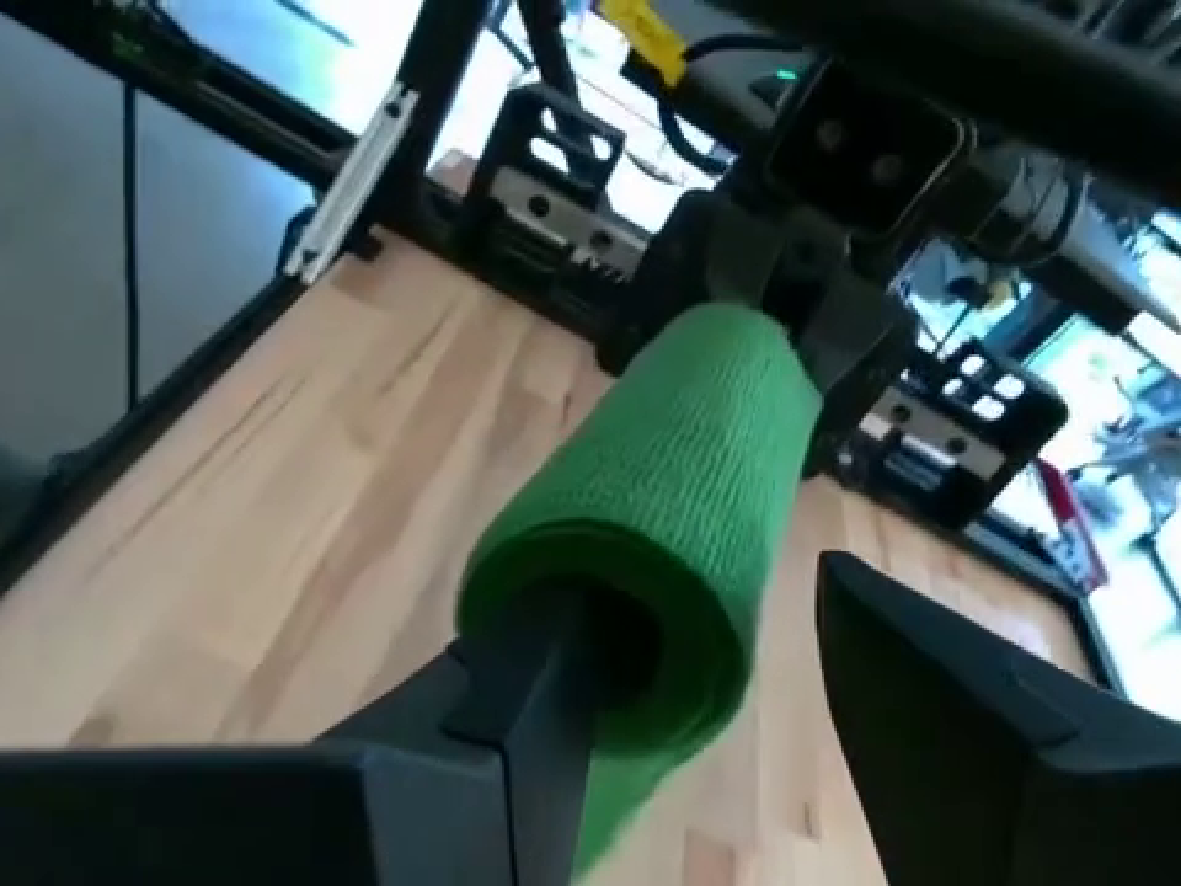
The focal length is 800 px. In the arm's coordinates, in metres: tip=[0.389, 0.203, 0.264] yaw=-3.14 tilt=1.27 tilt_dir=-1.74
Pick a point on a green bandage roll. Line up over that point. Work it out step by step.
Green bandage roll: at (650, 513)
Where the gripper would land: (716, 581)
Offset right in the image ≈ -0.018 m
Offset up in the image ≈ -0.007 m (measured in the arm's xy plane; from this camera angle, the point appears above the landing spot)
Image right, in the arm's axes = (cos(yaw), sin(yaw)) = (cos(-3.14), sin(-3.14)) = (-1.000, -0.002)
Image up, in the arm's axes = (-sin(yaw), cos(yaw)) = (0.002, -1.000)
Move = offset right × image right + offset up × image up = -0.018 × (-1.000, -0.002) + (-0.007) × (0.002, -1.000) = (0.018, 0.007) m
Goal = tip + move = (0.389, 0.203) + (0.018, 0.007) = (0.407, 0.210) m
Distance to move = √(0.018² + 0.007²) = 0.019 m
Lined up before the move (within 0.02 m)? 0.019 < 0.02, so yes
